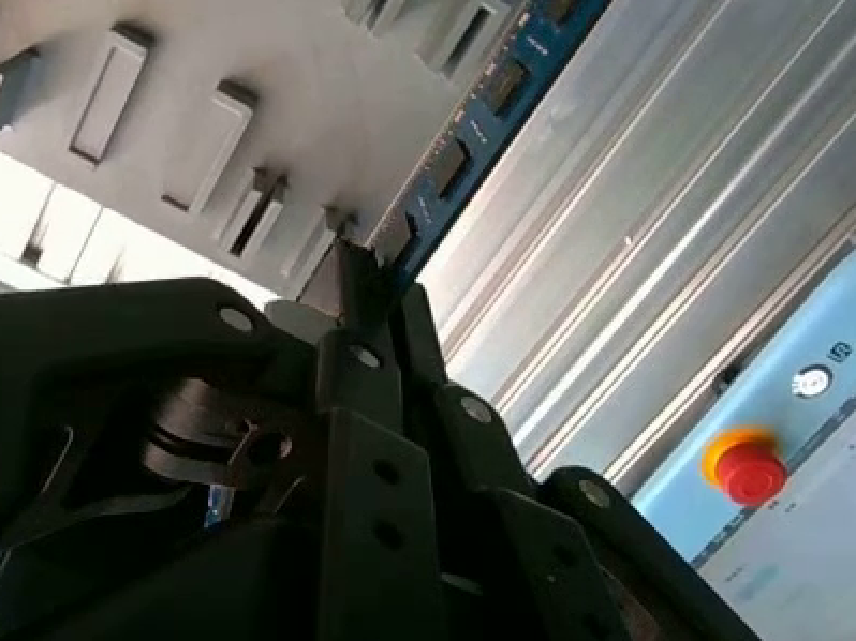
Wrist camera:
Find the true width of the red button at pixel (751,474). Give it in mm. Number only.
26

